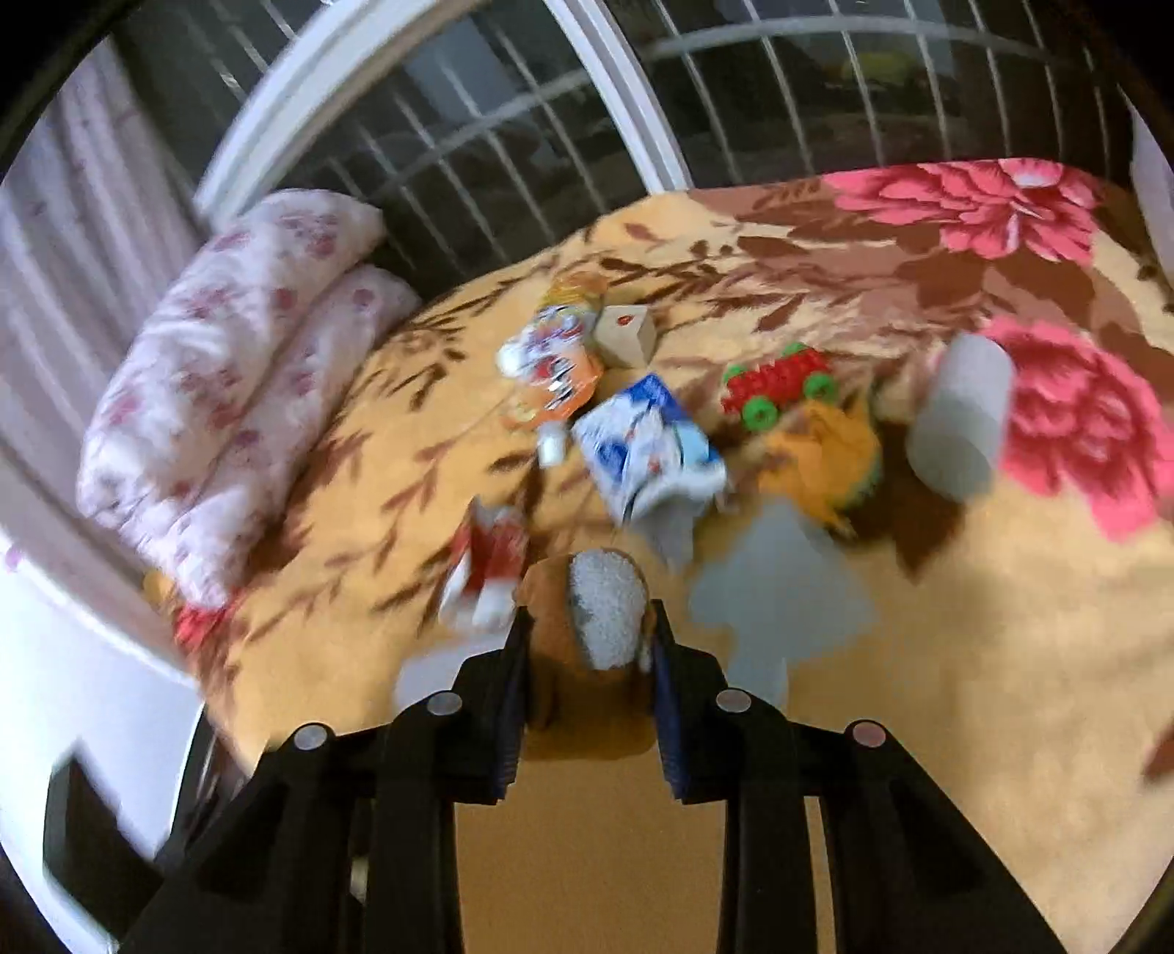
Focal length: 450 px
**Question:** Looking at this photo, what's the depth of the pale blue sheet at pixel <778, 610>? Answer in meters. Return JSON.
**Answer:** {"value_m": 0.172}

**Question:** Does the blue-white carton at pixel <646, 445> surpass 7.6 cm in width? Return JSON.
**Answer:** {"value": false}

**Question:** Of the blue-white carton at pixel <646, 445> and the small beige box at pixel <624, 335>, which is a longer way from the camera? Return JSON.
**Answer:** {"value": "small beige box"}

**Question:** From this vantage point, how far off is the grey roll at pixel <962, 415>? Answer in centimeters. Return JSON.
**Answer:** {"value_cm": 14.5}

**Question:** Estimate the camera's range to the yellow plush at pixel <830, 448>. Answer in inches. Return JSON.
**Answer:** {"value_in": 7.4}

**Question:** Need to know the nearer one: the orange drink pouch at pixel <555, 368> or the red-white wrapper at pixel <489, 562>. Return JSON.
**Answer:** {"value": "red-white wrapper"}

